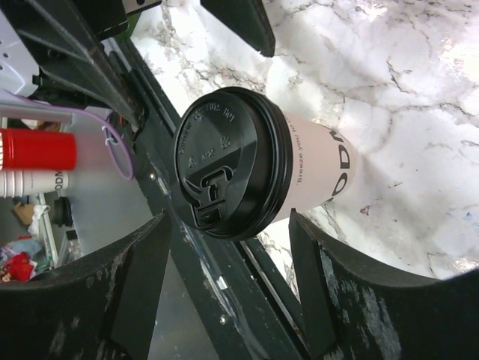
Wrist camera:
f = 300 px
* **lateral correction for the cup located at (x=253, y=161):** right
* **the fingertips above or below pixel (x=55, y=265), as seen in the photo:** above
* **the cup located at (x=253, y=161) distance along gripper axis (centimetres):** 1.5
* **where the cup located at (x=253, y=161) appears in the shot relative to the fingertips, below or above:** above
